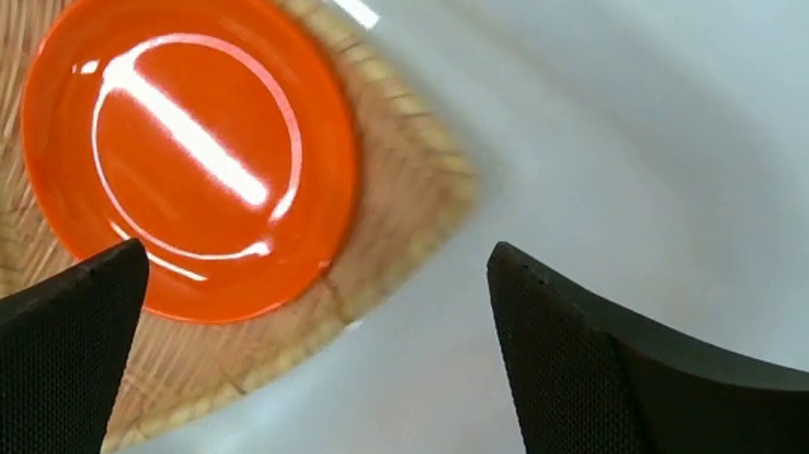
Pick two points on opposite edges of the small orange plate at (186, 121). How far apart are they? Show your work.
Actual size ≈ 14.6 cm
Opposite edges: (45, 36), (337, 248)
Apparent size = √((337 - 45)² + (248 - 36)²) = 361 px
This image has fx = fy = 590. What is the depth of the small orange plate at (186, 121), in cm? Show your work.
Depth = focal length · actual size / apparent size = 590 · 14.6 / 361 = 23.9 cm
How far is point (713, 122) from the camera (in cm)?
22.9
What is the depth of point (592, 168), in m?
0.243
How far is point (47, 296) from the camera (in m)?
0.102
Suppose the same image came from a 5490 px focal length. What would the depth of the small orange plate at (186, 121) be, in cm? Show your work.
Depth = focal length · actual size / apparent size = 5490 · 14.6 / 361 = 222.0 cm
